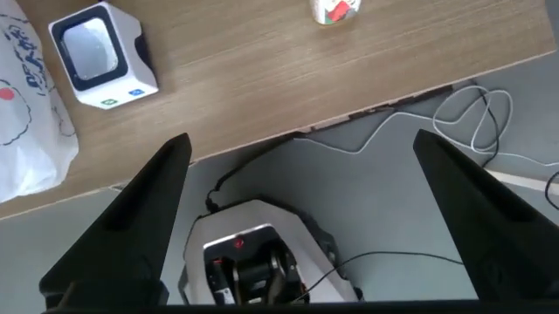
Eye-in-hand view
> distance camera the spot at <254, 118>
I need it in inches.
About 14.3in.
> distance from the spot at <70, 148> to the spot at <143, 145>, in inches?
About 4.6in.
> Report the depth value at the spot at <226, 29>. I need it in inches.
About 14.5in.
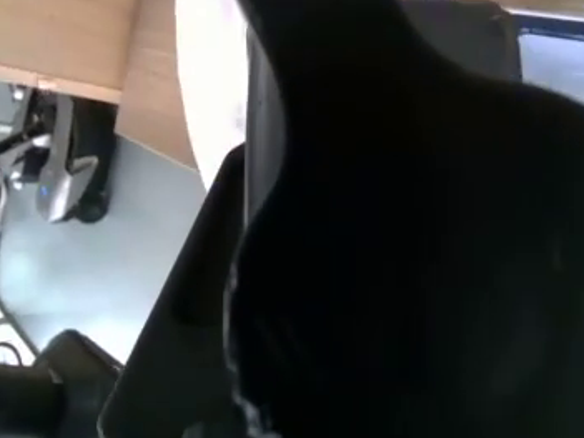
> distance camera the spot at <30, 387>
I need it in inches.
About 22.3in.
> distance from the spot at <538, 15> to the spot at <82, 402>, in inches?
About 21.6in.
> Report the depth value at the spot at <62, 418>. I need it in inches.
About 22.8in.
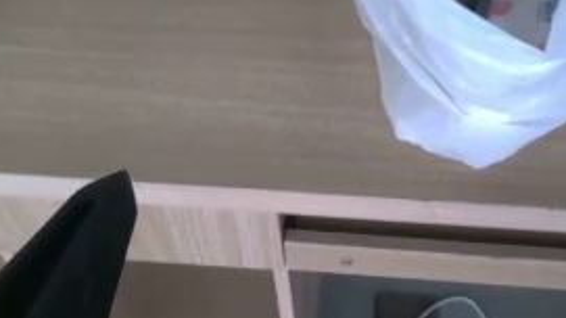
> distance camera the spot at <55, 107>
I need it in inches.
About 21.0in.
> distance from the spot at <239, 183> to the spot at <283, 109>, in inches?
About 2.9in.
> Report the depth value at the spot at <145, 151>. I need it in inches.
About 19.8in.
